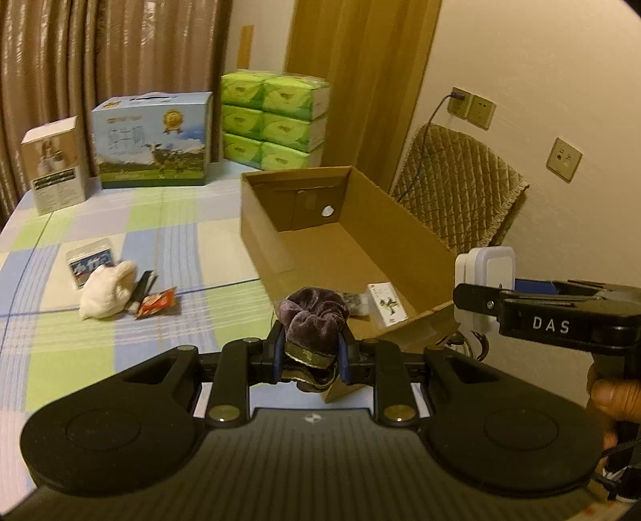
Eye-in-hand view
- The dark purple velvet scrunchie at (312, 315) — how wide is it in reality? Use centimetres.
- 3.3 centimetres
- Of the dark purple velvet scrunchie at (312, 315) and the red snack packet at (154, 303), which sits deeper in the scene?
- The red snack packet
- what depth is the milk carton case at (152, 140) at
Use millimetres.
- 558 millimetres
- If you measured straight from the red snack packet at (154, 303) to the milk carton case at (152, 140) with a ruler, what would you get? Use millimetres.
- 394 millimetres
